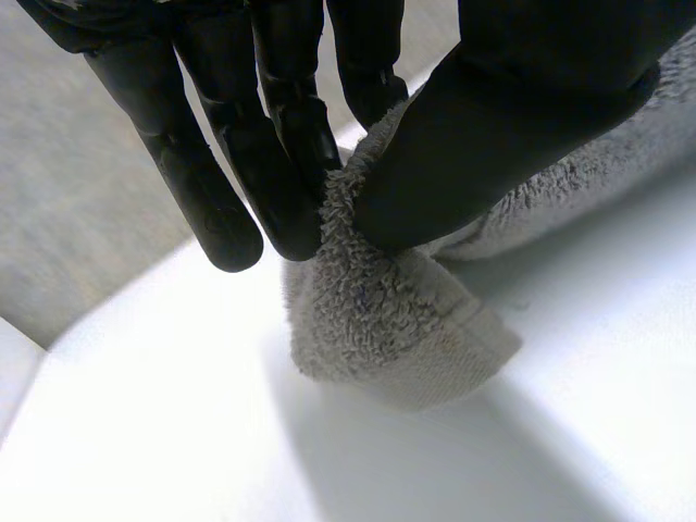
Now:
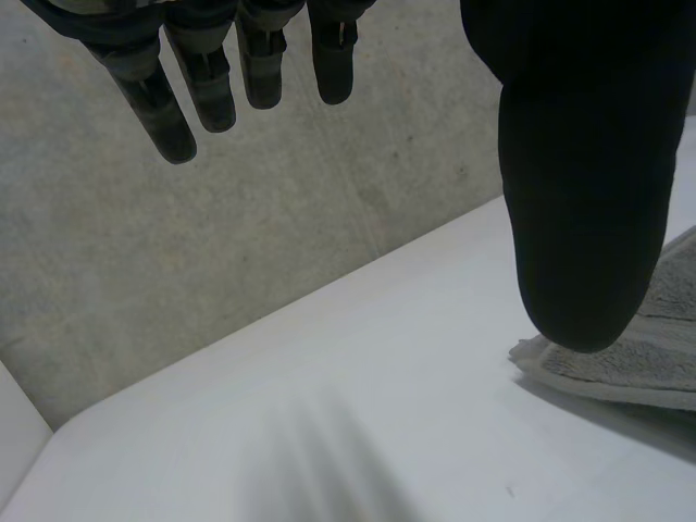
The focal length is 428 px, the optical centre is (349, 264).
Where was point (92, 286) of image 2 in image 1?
[38, 178]
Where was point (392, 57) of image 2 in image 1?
out of view
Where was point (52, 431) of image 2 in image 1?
[44, 349]
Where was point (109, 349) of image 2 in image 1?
[83, 252]
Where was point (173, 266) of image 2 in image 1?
[133, 141]
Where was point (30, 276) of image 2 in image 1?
out of view
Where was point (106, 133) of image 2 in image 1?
out of view
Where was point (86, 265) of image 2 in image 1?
[21, 152]
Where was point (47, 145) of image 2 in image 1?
out of view
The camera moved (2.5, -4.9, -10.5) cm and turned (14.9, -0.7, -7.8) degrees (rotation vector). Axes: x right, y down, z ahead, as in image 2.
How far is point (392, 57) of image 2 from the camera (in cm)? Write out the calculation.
Match in image 1: out of view, so can't triangulate
Depth by eye ≈ 71.1 cm
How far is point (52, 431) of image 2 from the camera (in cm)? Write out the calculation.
Match in image 1: (44, 349)
Lens distortion: small
Corrected for the turn = (44, 349) rotated by (-14.9, 0.7, 7.8) degrees = (12, 425)
Parallax in x = 12 - 52 = -40 px
Pixels from centre = 12 - 349 = -337 px
Depth = (focal length × move right - pixels from centre × move ahead) / parallax = (428 × 2.5 - (-337) × (-10.5)) / (-40) = (1070 - 3538.5) / (-40) = -2468.5 / (-40) = 61.7 cm
